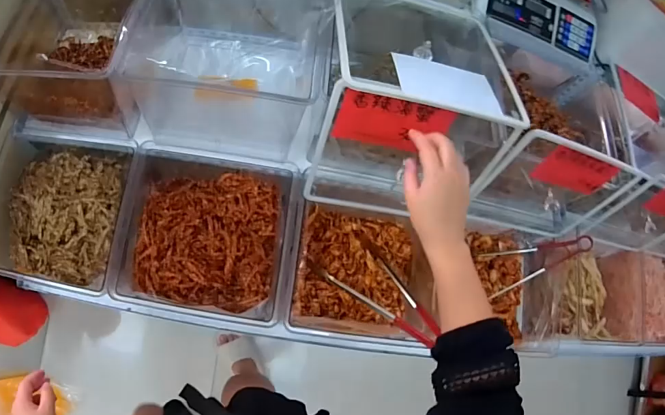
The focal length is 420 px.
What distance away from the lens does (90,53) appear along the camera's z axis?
731mm

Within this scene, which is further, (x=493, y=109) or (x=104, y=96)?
(x=104, y=96)

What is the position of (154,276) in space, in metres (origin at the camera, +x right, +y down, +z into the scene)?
(-0.312, 0.122, 0.690)

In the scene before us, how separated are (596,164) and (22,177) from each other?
1063 millimetres

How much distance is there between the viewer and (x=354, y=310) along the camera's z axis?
85.3 centimetres

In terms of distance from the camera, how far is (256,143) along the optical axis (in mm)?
762

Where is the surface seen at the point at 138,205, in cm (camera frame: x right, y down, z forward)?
(-36.6, -0.7, 74.1)

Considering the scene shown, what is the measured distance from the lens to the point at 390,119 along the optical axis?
1.878 feet

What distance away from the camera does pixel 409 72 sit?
0.55 m

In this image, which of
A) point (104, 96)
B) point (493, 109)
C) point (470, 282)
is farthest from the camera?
point (104, 96)

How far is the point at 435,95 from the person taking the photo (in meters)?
0.54

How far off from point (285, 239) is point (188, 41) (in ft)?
1.56

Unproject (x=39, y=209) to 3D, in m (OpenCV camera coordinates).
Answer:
(-0.533, -0.003, 0.640)

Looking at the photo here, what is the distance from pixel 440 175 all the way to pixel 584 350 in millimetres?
698

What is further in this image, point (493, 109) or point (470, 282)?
point (493, 109)

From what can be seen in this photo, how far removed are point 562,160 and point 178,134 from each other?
669 millimetres

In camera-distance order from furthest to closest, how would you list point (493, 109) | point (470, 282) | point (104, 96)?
point (104, 96), point (493, 109), point (470, 282)

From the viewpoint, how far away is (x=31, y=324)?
0.80 m

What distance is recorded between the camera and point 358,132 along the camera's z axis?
620mm

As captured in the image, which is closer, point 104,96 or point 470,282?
point 470,282

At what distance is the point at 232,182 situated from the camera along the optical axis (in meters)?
0.78

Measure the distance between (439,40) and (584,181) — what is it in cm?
40.2

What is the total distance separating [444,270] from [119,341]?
1428 mm
